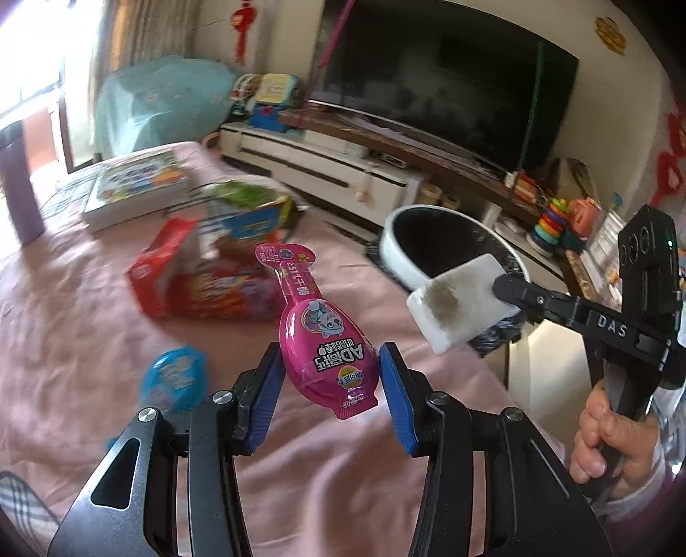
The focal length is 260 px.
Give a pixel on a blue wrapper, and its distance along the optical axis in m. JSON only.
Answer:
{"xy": [174, 377], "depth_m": 0.140}

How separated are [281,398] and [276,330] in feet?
0.181

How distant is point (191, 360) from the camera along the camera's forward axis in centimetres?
15.2

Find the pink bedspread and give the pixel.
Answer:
(64, 326)

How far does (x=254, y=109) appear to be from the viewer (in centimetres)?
124.4

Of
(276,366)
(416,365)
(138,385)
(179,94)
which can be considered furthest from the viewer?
(179,94)

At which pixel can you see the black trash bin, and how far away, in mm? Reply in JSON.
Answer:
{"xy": [433, 239], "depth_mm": 381}

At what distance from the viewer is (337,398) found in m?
0.102

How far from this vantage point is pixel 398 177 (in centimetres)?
100.6

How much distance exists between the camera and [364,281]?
0.796ft

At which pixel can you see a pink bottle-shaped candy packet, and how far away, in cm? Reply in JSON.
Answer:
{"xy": [322, 339], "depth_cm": 11.1}

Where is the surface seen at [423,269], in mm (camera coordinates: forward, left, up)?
(393, -145, 19)

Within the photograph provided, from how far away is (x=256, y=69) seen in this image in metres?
1.275

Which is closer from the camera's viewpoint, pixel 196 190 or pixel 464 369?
pixel 464 369

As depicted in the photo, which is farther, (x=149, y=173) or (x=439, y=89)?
(x=439, y=89)

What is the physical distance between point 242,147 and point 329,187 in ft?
2.017

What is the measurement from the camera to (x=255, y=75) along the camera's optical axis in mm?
1179

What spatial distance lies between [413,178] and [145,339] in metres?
1.083

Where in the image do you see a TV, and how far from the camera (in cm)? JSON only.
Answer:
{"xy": [442, 81], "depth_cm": 81.8}

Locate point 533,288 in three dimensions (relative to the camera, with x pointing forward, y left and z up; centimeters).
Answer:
(13.6, -13.3, -0.4)

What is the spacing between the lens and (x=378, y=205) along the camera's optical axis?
109.8 cm

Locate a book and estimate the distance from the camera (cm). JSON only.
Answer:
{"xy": [137, 184], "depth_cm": 27.7}

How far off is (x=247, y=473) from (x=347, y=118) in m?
1.369
